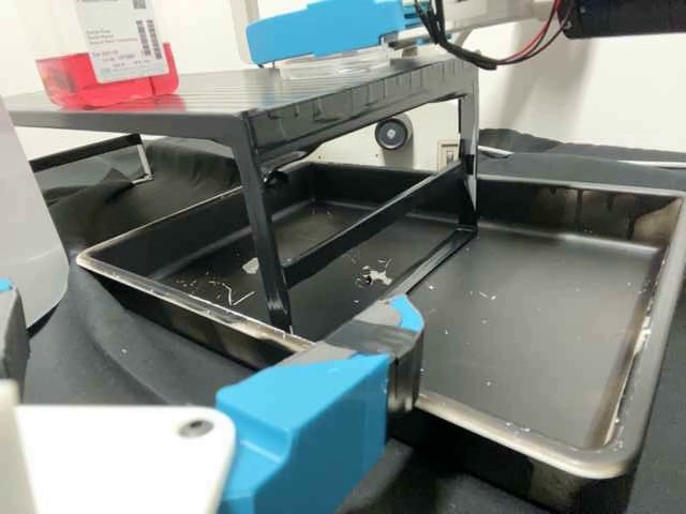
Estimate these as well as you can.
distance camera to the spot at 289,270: 25.6 centimeters
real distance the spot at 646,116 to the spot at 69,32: 58.8 centimeters
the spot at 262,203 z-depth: 22.5 centimeters
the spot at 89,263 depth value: 36.2 centimeters
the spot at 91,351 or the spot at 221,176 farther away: the spot at 221,176
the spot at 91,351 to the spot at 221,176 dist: 40.1 centimeters
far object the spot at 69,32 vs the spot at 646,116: the spot at 646,116
